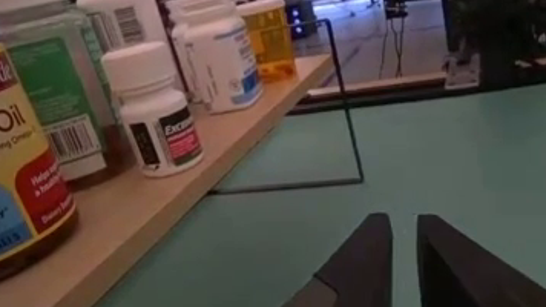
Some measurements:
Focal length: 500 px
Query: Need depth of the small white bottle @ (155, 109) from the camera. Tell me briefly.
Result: Approximately 27.4 cm.
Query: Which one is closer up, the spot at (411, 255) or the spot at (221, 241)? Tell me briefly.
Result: The spot at (411, 255) sits closer.
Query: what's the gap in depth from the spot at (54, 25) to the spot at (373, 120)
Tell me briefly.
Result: The spot at (373, 120) is 43.0 cm farther back.
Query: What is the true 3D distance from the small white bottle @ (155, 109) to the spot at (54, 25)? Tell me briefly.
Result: Just about 6.6 cm.
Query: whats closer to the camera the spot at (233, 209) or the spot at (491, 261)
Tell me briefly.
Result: That would be the spot at (491, 261).
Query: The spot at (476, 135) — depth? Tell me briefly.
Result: Somewhere near 56.7 cm.
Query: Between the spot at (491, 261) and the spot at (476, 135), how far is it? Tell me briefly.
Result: It's about 53.6 cm.
